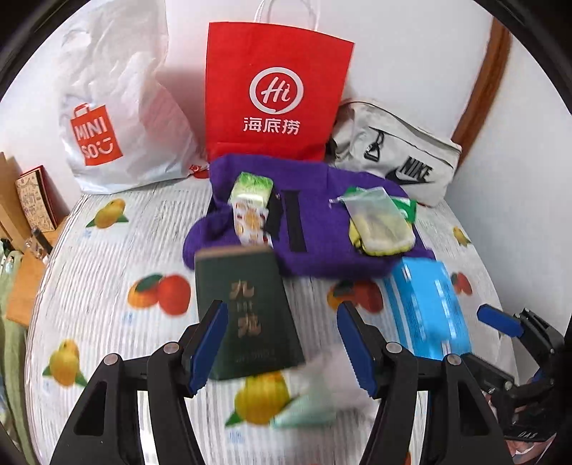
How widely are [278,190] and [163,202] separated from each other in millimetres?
190

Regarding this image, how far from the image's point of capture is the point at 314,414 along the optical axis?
148 millimetres

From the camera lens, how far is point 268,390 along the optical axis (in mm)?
187

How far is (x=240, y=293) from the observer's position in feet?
0.59

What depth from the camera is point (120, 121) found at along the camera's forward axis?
0.19 m

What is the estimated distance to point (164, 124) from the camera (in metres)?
0.25

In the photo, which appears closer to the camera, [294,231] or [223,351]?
[223,351]

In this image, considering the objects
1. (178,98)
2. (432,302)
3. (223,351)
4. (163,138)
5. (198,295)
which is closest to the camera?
(223,351)

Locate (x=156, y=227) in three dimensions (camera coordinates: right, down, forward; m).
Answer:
(-0.181, -0.030, 0.279)

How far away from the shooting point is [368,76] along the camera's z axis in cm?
35.8

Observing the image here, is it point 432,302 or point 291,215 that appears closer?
point 432,302

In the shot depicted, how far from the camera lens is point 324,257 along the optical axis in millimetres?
253

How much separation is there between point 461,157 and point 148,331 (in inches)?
35.01

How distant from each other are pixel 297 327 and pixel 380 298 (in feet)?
0.41

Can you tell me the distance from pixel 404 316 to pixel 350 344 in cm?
19.4

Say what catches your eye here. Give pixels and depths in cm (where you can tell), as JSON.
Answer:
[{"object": "mesh pouch", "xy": [379, 218]}, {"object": "purple towel", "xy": [322, 236], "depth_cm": 31.5}, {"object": "dark green box", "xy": [247, 311], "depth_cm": 17.2}, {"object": "green packet", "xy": [250, 188], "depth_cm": 31.8}, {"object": "fruit-print tablecloth", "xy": [107, 286], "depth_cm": 21.2}]

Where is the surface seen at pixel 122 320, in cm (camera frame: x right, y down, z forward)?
(-18.4, 8.3, 19.5)

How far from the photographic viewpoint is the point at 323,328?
239 mm
